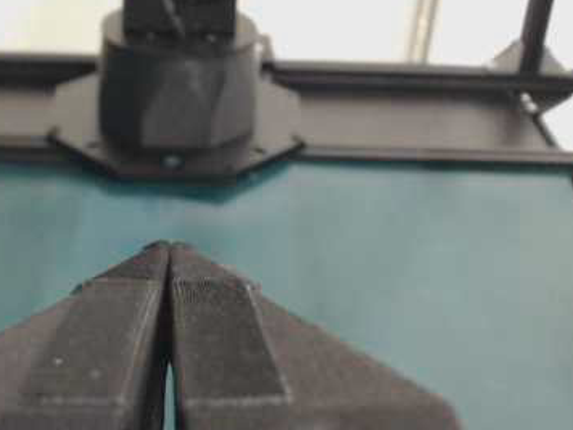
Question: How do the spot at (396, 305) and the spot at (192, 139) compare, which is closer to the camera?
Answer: The spot at (396, 305)

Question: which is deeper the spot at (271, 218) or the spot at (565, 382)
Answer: The spot at (271, 218)

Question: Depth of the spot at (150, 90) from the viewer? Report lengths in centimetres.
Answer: 71.3 cm

